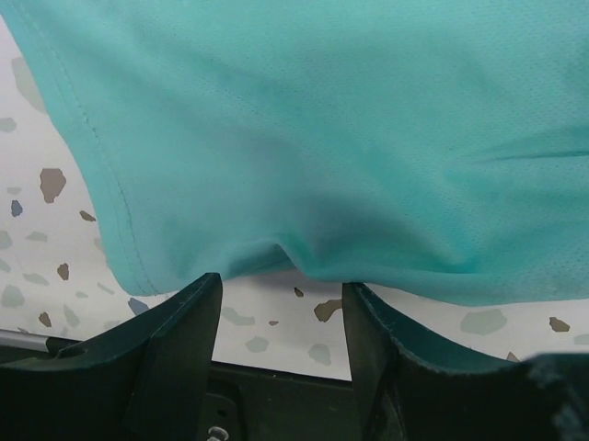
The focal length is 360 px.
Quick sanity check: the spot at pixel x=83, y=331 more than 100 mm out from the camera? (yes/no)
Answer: yes
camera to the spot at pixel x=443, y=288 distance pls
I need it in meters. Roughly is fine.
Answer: 0.14 m, roughly.
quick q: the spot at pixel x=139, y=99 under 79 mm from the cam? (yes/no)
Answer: no
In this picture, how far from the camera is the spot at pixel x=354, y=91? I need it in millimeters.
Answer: 128 mm or so.
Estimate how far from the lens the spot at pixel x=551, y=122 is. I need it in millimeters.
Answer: Around 119 mm.
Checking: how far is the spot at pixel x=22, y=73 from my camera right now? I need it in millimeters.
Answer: Close to 152 mm.
